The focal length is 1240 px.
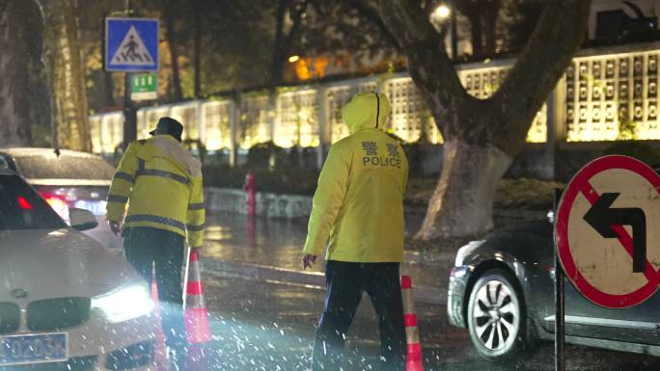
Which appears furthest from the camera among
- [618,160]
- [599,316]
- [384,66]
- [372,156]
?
[384,66]

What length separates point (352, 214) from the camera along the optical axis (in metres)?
6.96

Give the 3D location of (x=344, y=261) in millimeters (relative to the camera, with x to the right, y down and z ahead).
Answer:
(84, 426, 6953)

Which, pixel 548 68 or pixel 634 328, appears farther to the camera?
pixel 548 68

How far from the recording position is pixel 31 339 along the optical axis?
626 centimetres

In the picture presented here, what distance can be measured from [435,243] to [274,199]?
930 centimetres

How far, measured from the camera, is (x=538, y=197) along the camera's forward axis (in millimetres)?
19469

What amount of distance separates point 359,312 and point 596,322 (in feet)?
13.1

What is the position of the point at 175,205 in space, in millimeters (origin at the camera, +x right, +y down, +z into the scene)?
(-1115, 146, 8961)

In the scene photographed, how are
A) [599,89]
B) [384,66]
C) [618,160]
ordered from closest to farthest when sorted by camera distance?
[618,160]
[599,89]
[384,66]

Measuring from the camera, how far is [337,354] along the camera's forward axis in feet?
22.8

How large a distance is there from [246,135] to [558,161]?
39.6 ft

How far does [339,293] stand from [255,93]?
23849 mm

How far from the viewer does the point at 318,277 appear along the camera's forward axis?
14812 mm

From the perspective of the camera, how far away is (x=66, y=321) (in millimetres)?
6422

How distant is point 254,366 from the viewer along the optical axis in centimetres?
881

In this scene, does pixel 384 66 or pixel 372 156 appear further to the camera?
pixel 384 66

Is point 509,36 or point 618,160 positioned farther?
point 509,36

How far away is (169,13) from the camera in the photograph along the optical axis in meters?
44.3

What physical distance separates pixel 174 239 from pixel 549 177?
42.7 feet

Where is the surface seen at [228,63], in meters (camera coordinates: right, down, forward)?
(-4.37, -5.27, 53.50)

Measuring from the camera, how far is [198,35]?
147 feet

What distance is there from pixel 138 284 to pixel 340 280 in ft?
3.74
